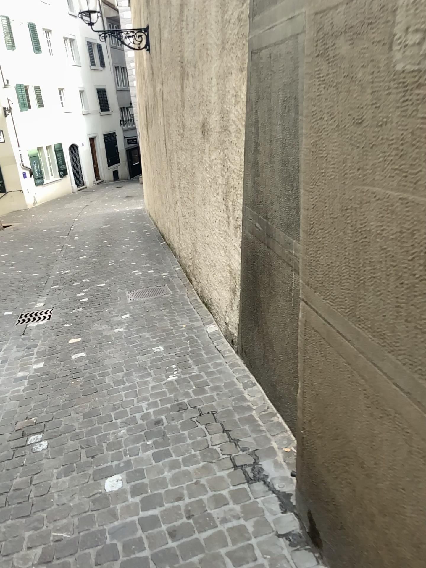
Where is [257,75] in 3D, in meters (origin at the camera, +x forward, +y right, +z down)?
(2.18, 0.21, -0.94)

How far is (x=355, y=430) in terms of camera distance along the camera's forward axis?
133 centimetres

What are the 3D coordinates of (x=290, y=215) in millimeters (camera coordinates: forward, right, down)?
(2002, 334, -266)

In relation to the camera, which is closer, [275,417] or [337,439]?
[337,439]

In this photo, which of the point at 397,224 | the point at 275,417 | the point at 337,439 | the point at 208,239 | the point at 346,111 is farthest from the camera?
the point at 208,239

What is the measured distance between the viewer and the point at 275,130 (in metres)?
2.02

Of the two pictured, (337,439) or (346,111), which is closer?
(346,111)

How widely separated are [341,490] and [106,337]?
10.2 feet

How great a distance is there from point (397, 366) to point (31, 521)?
6.03ft

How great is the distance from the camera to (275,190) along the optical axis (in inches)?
84.6

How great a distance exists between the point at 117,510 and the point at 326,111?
1.84m

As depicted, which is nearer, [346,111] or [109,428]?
[346,111]

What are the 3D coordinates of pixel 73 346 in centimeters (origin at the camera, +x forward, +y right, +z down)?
(418, -123, 61)

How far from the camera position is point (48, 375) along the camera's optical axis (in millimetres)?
3652

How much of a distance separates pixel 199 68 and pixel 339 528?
3.48m

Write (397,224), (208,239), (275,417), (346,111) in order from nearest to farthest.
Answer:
(397,224), (346,111), (275,417), (208,239)

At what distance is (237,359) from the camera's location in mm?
3434

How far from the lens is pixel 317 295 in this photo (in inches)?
58.4

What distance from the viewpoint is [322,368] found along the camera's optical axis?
4.94 ft

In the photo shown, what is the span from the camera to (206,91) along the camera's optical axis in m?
3.68

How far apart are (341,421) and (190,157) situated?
12.1ft

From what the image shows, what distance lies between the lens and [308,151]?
1.38 metres

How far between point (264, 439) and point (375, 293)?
156 cm
